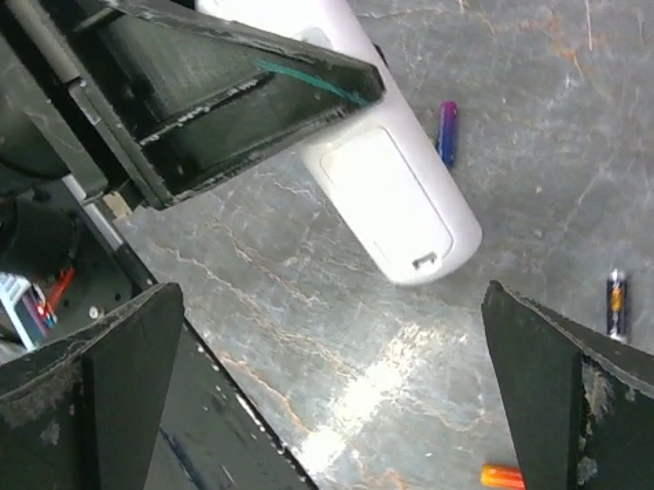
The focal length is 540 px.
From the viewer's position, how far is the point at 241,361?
14.44 inches

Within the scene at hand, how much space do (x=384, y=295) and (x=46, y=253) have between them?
27.5cm

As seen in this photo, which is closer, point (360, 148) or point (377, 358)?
point (360, 148)

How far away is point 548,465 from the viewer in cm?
10.6

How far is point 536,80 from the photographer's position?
32.3 centimetres

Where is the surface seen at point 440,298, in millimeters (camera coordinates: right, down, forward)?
(67, 32, 317)

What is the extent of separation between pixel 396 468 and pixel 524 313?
0.710ft

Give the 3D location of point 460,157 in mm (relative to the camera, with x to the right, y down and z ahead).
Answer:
(84, -55, 332)

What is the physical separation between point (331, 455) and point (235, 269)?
143mm

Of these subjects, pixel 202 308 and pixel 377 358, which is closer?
pixel 377 358

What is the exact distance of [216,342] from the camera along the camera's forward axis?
38.0 cm

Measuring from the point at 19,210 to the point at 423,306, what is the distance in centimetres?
30.8

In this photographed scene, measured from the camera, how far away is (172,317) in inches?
5.62

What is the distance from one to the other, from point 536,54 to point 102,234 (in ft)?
1.180

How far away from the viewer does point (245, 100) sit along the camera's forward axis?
0.178 metres

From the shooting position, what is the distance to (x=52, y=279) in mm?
446

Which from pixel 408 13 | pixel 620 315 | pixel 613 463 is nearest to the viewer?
pixel 613 463

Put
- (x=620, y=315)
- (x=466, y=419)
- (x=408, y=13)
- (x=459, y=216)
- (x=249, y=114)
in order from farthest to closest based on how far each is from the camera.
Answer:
1. (x=408, y=13)
2. (x=466, y=419)
3. (x=620, y=315)
4. (x=459, y=216)
5. (x=249, y=114)

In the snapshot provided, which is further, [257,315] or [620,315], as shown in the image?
[257,315]

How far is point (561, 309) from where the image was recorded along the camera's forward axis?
0.286 metres

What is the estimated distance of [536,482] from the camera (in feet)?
0.369

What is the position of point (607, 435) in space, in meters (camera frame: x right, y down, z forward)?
(0.044, 0.030, 0.083)

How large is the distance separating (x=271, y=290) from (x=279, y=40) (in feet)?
0.737
